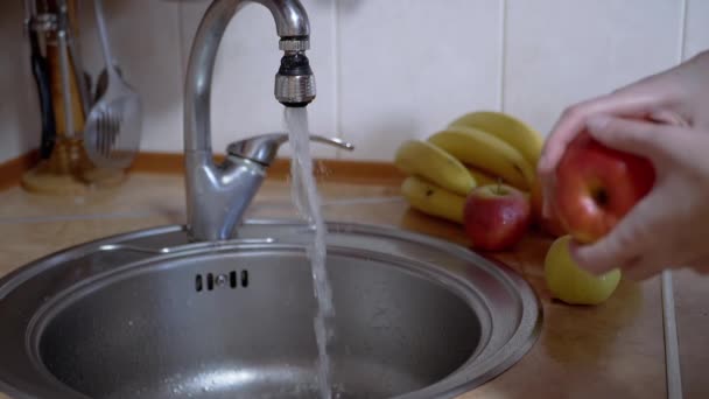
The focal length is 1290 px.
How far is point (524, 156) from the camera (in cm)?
134.6
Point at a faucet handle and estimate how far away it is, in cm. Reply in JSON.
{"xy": [272, 146], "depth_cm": 131.3}
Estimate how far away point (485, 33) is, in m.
1.420
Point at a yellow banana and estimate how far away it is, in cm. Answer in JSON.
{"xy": [486, 154], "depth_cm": 133.6}
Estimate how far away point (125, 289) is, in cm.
126.3
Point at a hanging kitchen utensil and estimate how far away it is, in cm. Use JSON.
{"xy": [42, 91], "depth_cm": 142.3}
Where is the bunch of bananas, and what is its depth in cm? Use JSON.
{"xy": [468, 161], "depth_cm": 136.5}
